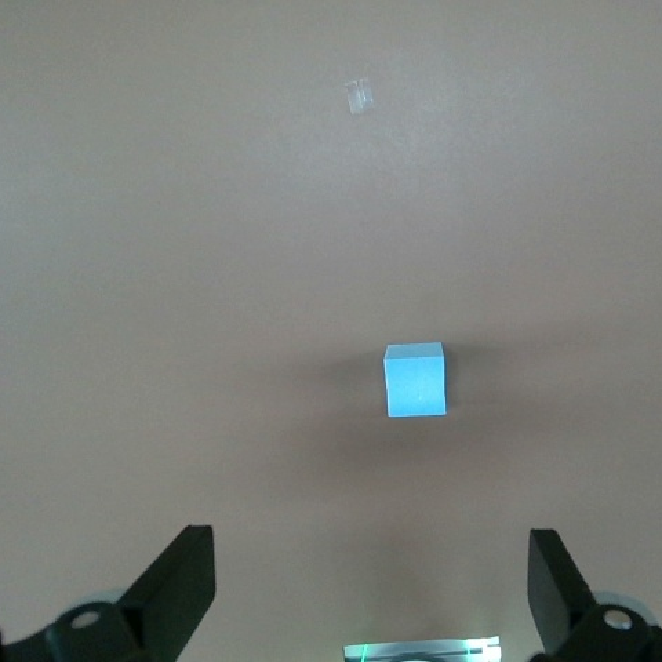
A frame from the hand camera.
[request] How far forward must the end effector still travel before its fingertips draw even with the sky-blue block? Use millimetres. Leave out the unit.
[reply] 362
[request] Is the sky-blue block located at the right of the gripper, in this picture? Write 1 for yes and 0 for no.
[reply] 1
